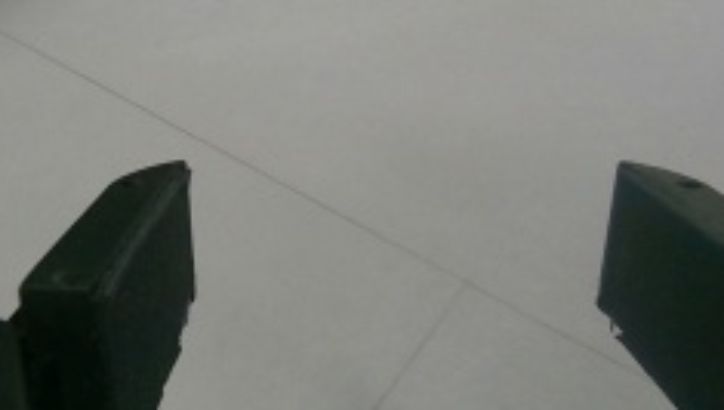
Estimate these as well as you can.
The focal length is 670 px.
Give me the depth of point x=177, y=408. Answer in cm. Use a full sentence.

Point x=177, y=408 is at a depth of 17.1 cm.

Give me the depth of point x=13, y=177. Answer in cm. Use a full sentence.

Point x=13, y=177 is at a depth of 22.8 cm.

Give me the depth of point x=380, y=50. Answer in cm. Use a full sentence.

Point x=380, y=50 is at a depth of 24.9 cm.

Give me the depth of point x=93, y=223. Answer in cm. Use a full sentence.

Point x=93, y=223 is at a depth of 8.0 cm.

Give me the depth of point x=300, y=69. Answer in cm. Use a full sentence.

Point x=300, y=69 is at a depth of 24.7 cm.

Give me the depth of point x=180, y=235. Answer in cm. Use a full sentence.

Point x=180, y=235 is at a depth of 9.4 cm.

